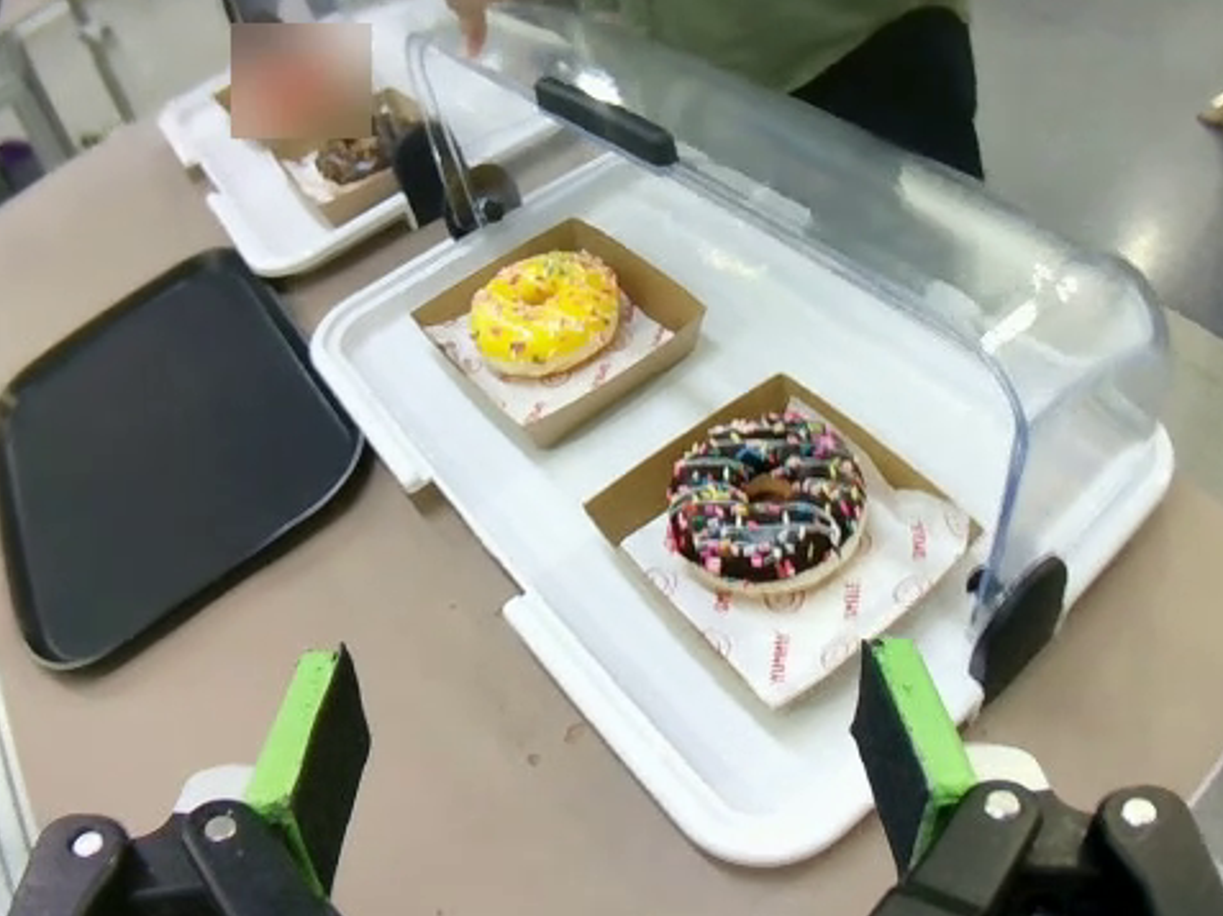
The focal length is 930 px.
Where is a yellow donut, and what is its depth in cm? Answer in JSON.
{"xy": [549, 311], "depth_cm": 52.4}
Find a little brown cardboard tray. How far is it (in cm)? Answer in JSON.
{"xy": [657, 337], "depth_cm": 53.7}
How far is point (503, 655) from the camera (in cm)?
43.0
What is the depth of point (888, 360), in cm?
50.3
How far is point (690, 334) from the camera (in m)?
0.519
